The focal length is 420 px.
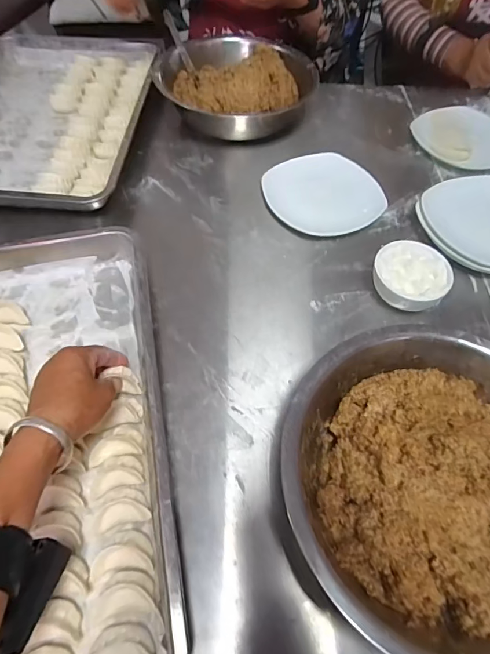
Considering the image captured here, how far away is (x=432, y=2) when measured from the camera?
0.903 meters

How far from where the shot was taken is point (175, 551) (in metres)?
0.359

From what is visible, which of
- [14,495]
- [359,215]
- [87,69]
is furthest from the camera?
[87,69]

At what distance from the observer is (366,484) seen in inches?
14.87

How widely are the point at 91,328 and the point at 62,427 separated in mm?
202

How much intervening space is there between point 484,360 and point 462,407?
81 millimetres

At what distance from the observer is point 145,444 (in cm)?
43.5

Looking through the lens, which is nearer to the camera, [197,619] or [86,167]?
[197,619]

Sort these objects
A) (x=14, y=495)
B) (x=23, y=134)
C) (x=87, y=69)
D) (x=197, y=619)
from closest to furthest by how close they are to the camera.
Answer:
(x=14, y=495) < (x=197, y=619) < (x=23, y=134) < (x=87, y=69)

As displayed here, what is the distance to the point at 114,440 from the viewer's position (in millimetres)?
435

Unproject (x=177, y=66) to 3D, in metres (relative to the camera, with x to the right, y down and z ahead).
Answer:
(-0.127, -0.494, 0.785)

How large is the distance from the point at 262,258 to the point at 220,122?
0.327 m

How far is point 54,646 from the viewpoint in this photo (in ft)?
1.194

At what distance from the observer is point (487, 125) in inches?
31.30

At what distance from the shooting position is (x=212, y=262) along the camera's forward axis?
1.974 ft

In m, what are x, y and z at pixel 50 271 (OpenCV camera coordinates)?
(-0.259, -0.076, 0.573)

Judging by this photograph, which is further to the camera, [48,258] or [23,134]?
[23,134]

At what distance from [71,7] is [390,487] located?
5.829 ft

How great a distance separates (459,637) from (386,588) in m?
0.061

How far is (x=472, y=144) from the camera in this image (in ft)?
2.466

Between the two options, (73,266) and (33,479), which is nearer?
(33,479)

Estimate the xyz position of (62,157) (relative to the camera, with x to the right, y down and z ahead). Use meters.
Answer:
(-0.295, -0.276, 0.689)

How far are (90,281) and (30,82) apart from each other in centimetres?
57.5
